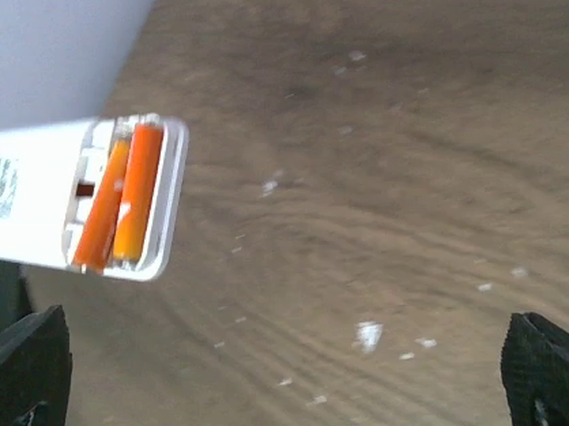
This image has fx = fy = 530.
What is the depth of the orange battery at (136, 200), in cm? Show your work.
Physical size ~ 4.4 cm
Edges: (126, 261), (150, 124)
Apparent size = sqrt((150 - 126)**2 + (261 - 124)**2) = 139 px
Depth = focal length * physical size / apparent size = 530 * 4.4 / 139 = 16.8 cm
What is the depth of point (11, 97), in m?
0.697
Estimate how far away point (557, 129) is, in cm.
34.2
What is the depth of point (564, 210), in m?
0.322
